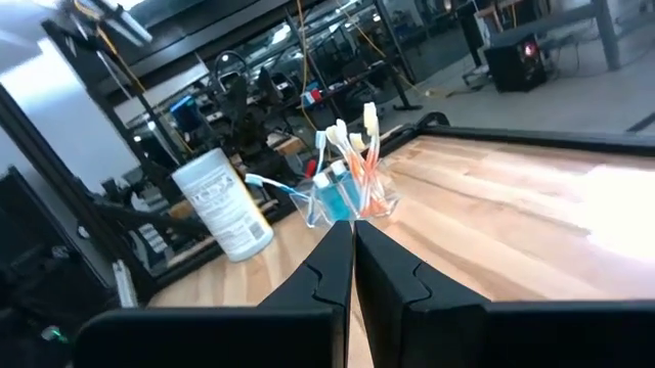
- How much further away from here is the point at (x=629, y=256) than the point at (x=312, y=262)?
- 0.19 meters
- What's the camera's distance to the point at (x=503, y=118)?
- 2.92 meters
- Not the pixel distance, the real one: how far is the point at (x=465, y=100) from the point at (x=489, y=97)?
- 0.36 meters
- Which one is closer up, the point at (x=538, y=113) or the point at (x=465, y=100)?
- the point at (x=538, y=113)
